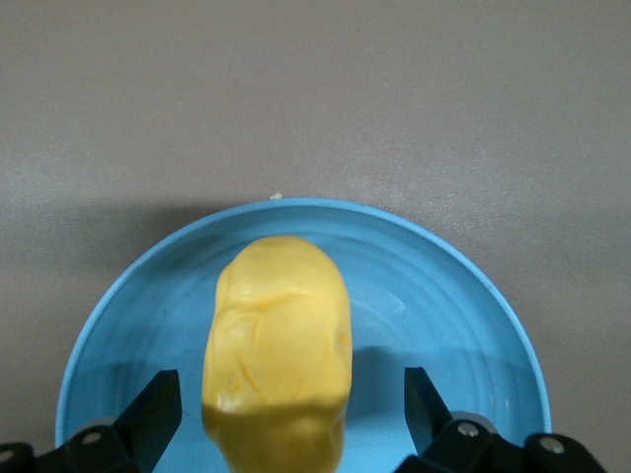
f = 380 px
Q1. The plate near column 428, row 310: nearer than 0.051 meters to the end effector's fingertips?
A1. no

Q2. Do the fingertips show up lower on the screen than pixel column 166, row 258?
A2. yes

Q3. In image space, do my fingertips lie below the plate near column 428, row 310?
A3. yes

